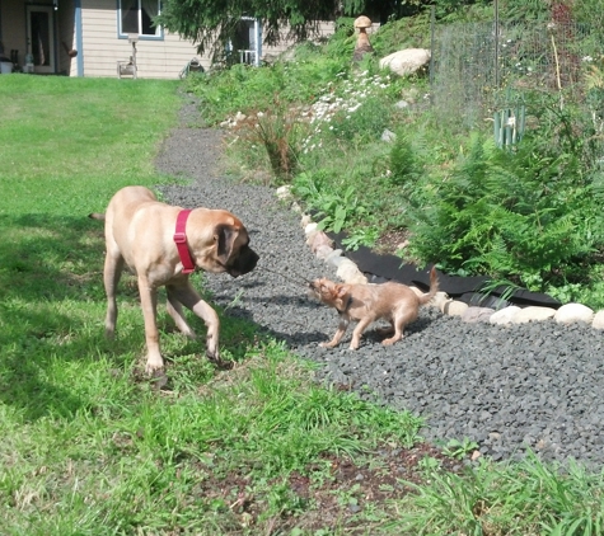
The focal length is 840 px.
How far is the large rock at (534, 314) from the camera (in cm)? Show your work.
Opposite edges: (514, 316), (556, 311)
Physical size ≈ 32.4 cm
Apparent size = √((556 − 514)² + (316 − 311)²) = 42 px
Depth = focal length × physical size / apparent size = 840 × 32.4 / 42 = 648.0 cm
